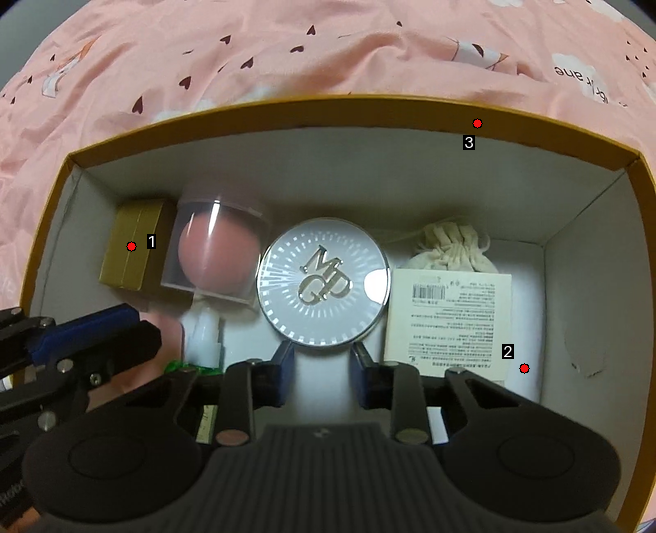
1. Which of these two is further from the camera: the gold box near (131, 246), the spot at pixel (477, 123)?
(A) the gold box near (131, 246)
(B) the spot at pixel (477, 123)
A
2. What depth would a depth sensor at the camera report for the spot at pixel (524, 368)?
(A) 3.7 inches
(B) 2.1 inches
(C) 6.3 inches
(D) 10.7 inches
C
